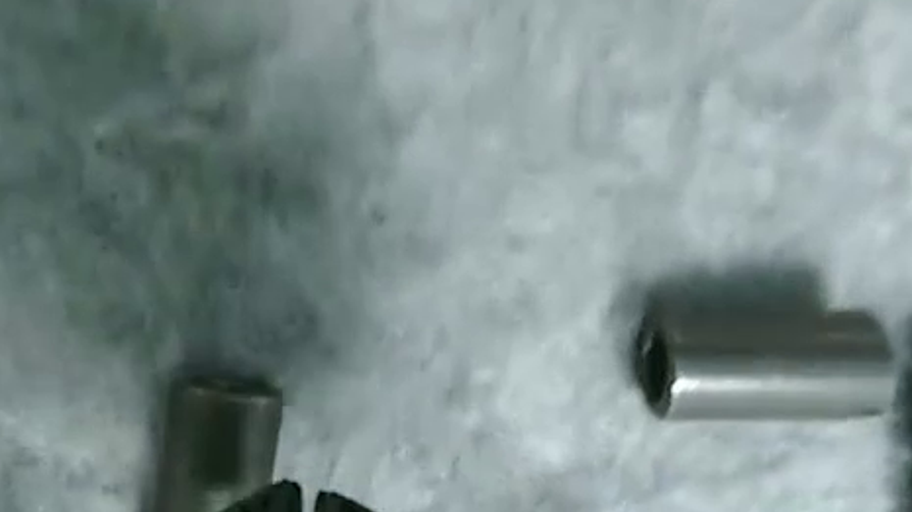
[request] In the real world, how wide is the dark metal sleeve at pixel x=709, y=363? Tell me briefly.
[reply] Something like 1.7 cm.
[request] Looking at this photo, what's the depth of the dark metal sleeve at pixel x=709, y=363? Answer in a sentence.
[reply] It's roughly 13.3 cm from the lens.
